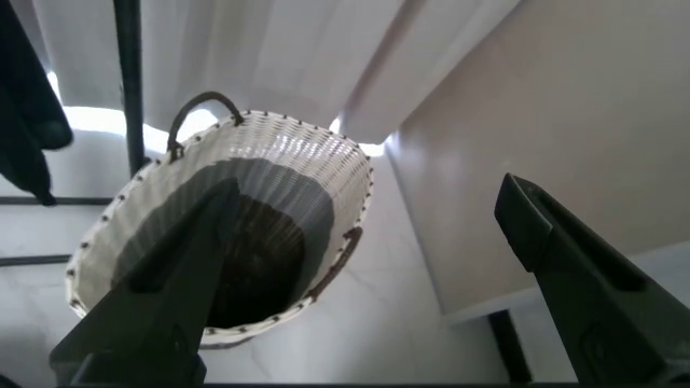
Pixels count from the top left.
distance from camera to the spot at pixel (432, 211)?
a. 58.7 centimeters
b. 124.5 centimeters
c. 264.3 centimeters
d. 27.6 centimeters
b
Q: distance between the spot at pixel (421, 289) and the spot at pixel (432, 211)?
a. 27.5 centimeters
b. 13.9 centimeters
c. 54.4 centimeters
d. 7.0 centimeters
a
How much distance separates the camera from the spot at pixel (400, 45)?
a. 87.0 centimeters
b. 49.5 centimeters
a
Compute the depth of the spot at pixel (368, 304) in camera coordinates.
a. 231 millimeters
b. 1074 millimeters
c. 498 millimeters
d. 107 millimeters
b
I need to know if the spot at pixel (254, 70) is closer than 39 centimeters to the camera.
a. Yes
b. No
b
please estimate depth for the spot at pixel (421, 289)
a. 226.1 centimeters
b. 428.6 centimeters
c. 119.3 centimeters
c
